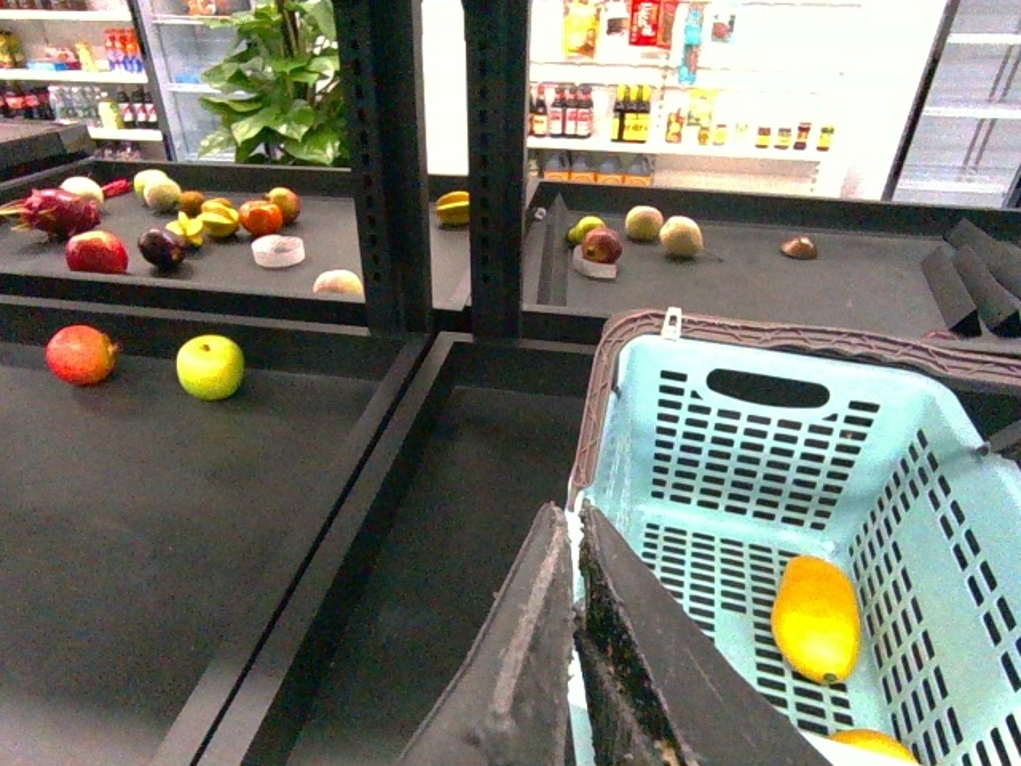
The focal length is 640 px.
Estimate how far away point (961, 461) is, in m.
0.458
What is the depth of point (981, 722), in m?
0.377
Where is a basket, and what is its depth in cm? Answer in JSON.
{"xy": [764, 461], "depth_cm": 59.8}
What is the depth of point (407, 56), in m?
0.718
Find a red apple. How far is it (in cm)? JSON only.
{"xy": [78, 353], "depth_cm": 84.7}
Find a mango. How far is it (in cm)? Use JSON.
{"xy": [816, 618], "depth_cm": 48.8}
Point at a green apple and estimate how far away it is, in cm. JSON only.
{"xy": [208, 367], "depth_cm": 81.6}
